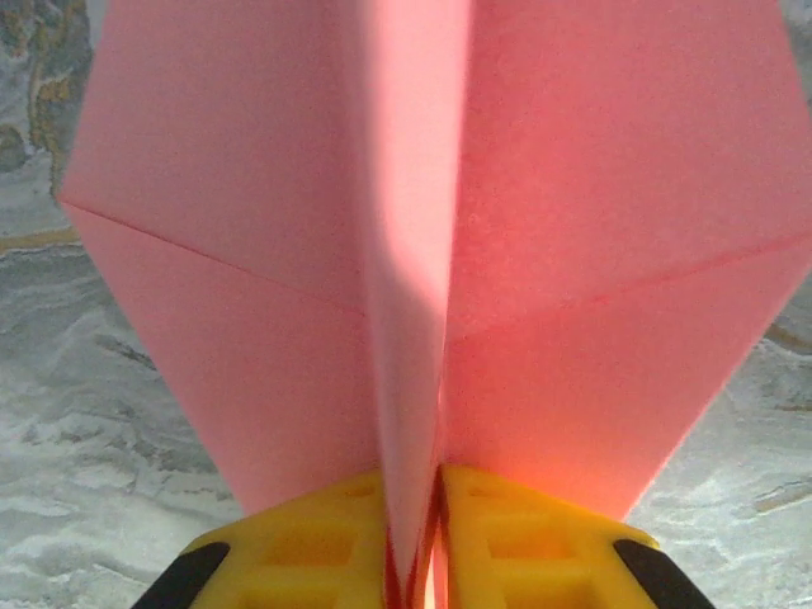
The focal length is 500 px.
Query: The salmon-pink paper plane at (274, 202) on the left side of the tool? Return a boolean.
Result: true
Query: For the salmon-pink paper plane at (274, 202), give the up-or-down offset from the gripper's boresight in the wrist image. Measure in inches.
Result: Around 2.1 inches up, I think.
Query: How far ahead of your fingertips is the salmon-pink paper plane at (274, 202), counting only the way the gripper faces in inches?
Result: Close to 0.4 inches.
